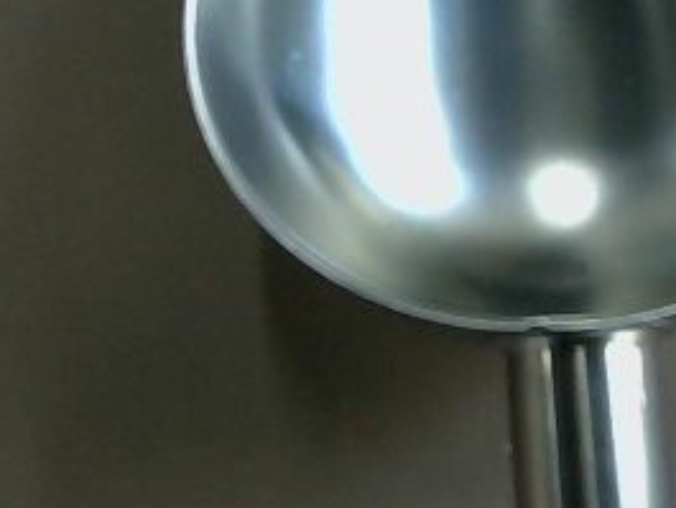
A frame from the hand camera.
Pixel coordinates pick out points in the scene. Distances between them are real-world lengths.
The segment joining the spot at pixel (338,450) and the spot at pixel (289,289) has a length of 0.027 m.
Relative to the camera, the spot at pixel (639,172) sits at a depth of 0.165 m.
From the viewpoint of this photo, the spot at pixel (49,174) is 0.207 m away.
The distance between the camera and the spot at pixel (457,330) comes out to 0.141 m.
